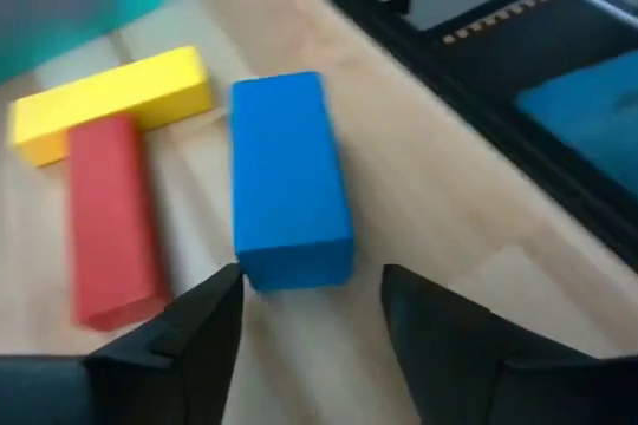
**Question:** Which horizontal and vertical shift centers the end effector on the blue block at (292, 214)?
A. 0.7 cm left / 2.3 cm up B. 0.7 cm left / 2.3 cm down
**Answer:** A. 0.7 cm left / 2.3 cm up

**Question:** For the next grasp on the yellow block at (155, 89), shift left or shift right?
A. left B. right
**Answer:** A. left

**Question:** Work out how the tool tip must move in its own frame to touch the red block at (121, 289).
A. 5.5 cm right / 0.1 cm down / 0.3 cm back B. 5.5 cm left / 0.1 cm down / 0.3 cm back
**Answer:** B. 5.5 cm left / 0.1 cm down / 0.3 cm back

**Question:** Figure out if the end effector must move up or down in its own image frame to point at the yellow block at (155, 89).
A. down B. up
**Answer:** B. up

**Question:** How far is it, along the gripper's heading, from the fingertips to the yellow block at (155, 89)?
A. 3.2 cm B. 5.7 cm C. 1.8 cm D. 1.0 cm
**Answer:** B. 5.7 cm

